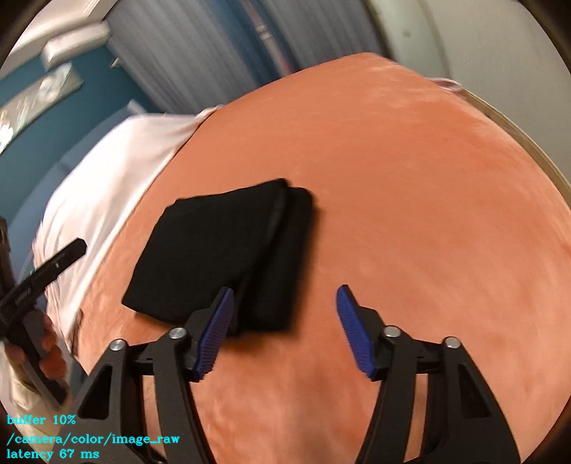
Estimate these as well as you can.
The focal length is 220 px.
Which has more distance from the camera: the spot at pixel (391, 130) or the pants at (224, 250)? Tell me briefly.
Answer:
Probably the spot at pixel (391, 130).
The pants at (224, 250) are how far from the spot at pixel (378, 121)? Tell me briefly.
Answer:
Somewhere around 0.324 meters.
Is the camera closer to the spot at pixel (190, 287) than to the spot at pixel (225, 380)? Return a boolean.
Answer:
False
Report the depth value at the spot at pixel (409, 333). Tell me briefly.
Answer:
The depth is 0.123 meters.
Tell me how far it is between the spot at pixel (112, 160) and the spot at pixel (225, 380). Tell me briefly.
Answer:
That's roughly 1.063 meters.
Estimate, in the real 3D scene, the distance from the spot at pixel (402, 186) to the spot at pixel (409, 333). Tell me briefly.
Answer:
0.155 meters
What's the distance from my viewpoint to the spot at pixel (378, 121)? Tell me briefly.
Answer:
Maybe 0.322 meters.
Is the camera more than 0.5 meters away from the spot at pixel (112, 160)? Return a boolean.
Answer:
True
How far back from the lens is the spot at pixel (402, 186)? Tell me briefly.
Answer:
The camera is 0.212 meters from the spot at pixel (402, 186).
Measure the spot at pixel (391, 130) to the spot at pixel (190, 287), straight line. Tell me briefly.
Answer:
I get 0.352 meters.
